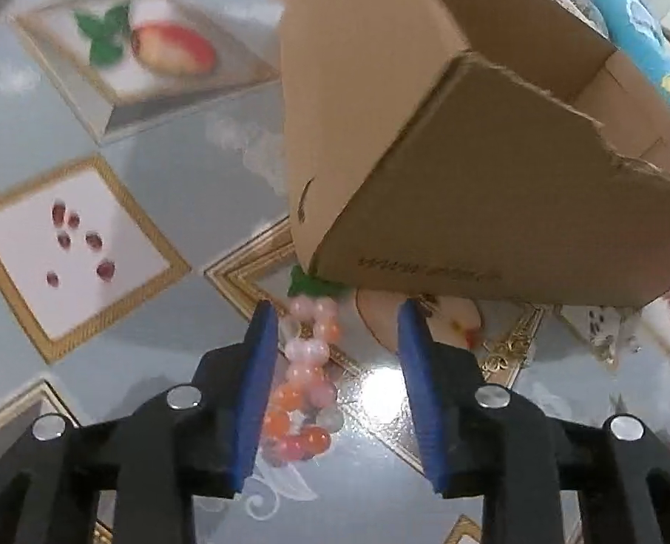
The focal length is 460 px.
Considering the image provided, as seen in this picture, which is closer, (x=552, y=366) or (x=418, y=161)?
(x=418, y=161)

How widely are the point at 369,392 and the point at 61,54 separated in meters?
0.23

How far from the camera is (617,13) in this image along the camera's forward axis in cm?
70.8

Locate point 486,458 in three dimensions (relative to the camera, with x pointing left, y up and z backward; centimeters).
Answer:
(-2.5, -3.2, -6.8)

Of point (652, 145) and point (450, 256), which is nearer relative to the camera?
point (450, 256)

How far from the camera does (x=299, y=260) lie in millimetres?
195

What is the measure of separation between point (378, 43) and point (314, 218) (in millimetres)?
70

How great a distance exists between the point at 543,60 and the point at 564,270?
23.4 cm

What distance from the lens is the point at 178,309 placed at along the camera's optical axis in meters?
0.16

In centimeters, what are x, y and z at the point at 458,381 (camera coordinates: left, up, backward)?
(-2.4, -2.2, -8.6)

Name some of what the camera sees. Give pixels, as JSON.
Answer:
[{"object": "bead bracelet", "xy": [305, 383]}]

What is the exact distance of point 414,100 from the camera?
11.9 centimetres

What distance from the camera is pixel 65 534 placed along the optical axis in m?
0.05

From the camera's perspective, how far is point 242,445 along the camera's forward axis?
76 mm

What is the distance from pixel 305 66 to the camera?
214mm

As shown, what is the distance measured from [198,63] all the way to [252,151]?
7.2cm

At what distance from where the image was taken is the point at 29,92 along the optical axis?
0.554 feet
